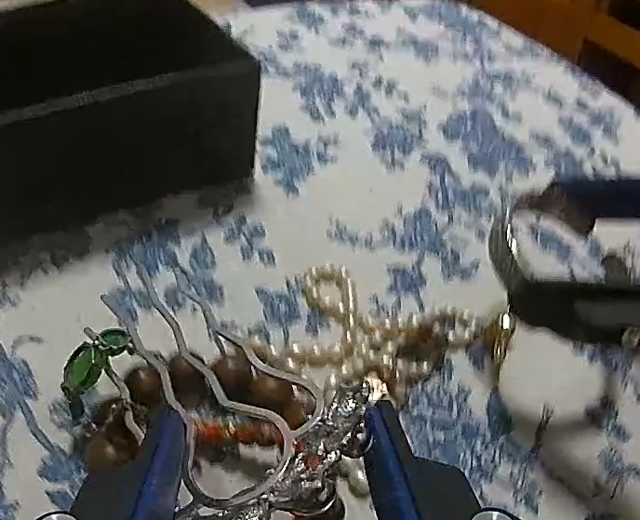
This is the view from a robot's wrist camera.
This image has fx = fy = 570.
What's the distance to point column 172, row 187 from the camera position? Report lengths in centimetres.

That's 23.5 cm.

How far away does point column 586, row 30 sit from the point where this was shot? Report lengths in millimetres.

It's roughly 1197 mm from the lens.

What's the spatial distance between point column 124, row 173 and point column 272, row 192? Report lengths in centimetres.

It comes to 6.6 cm.

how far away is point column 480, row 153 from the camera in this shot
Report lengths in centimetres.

That's 29.5 cm.

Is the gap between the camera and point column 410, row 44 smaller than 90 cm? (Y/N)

Y

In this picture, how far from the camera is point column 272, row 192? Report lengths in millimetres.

The depth is 249 mm.

